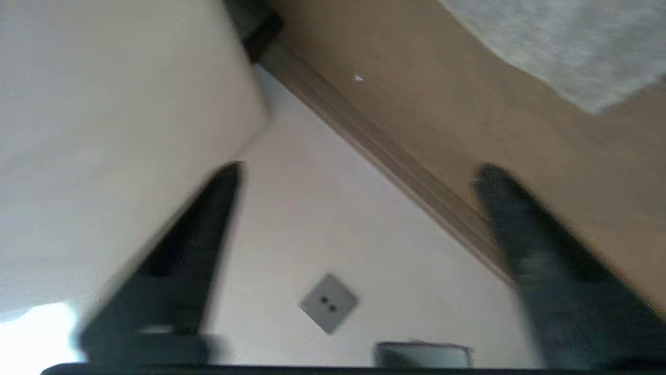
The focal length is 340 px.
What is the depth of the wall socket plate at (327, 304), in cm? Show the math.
Real span: about 9.1 cm
Opposite edges: (313, 320), (344, 286)
Apparent span = sqrt((344 - 313)^2 + (320 - 286)^2) = 46 px
Depth = focal length * real span / apparent span = 340 * 9.1 / 46 = 67.3 cm
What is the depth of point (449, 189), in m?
0.705
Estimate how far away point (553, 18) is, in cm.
27.2
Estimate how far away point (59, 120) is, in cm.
34.1
